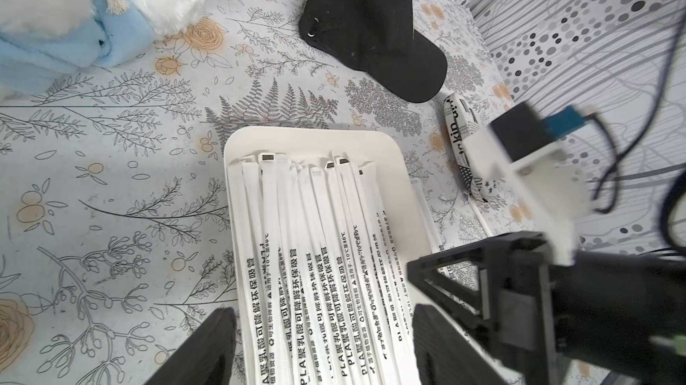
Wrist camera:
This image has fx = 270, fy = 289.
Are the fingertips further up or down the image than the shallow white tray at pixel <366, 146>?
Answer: Down.
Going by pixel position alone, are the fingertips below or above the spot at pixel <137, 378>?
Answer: Above.
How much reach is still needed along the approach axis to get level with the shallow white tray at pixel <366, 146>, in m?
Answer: 0.208 m.
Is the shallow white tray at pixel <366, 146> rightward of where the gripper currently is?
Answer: Yes.
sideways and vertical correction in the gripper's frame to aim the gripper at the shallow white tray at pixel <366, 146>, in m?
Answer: 0.052 m right, then 0.025 m down.
